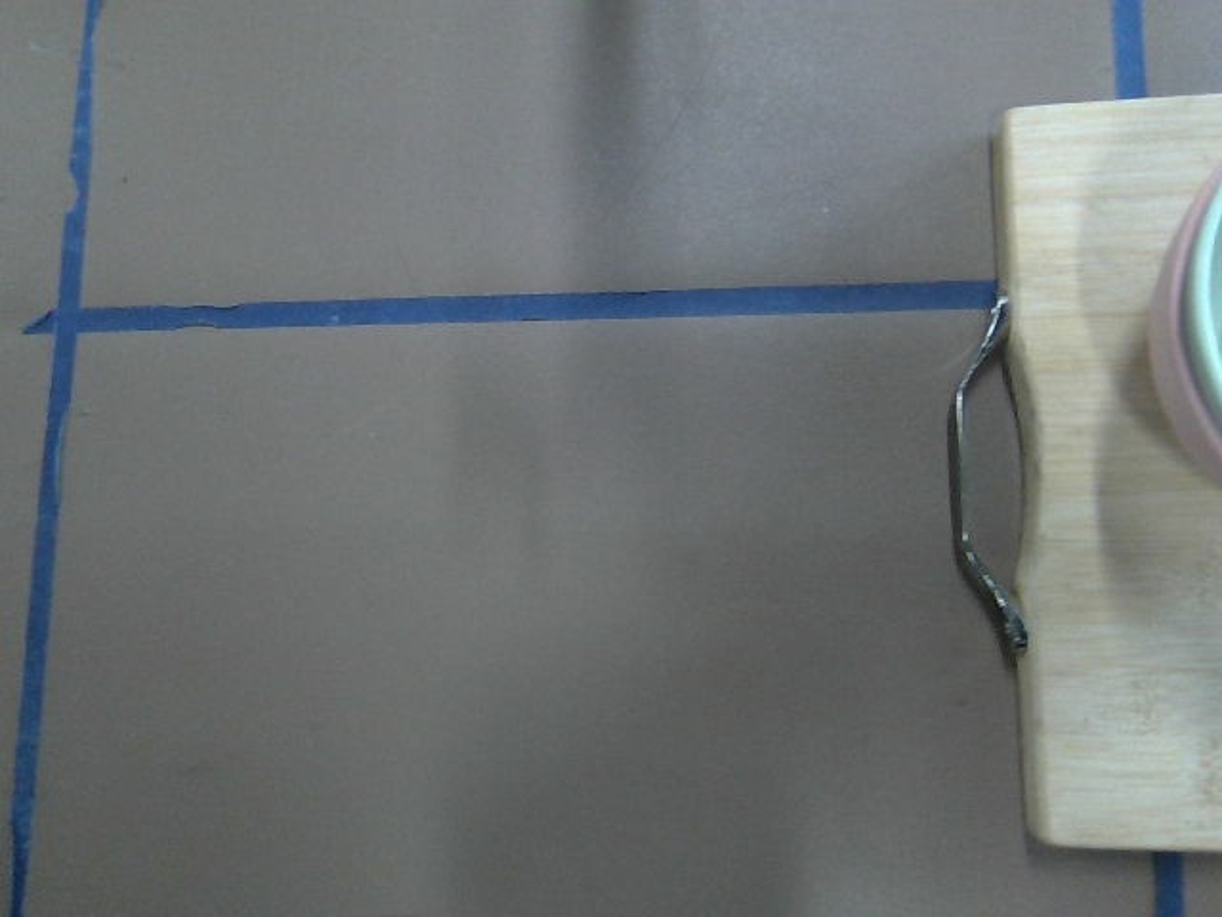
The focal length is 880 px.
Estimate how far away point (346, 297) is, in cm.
34.2
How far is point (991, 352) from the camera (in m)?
0.303
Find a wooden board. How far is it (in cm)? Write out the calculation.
Pixel: (1117, 583)
Endpoints: (1109, 104), (1109, 847)
Size in the image = 847 - 104 = 743 px
True size ≈ 24.0 cm
Distance from the camera = focal length * true size / size in the image = 880 * 24.0 / 743 = 28.4 cm
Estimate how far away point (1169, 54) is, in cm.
31.1
